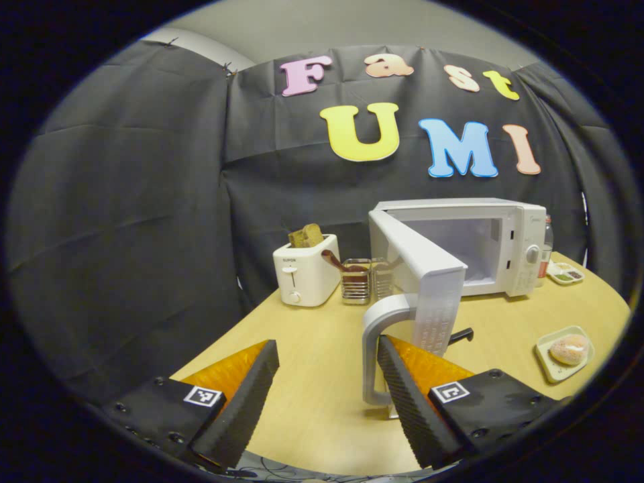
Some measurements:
Operator: Camera-to-spot at pixel column 189, row 297 range?
Robot: Its depth is about 71.0 centimeters.
Operator: What's the depth of the spot at pixel column 285, row 182 in this frame?
Robot: Close to 87.6 centimeters.
Operator: Which sits further from the lens, the spot at pixel column 206, row 244 or the spot at pixel column 272, row 286?
Robot: That would be the spot at pixel column 272, row 286.
Operator: How far away does the spot at pixel column 410, row 170 sit from the point where this was shot?
Robot: It's 80.6 centimeters away.
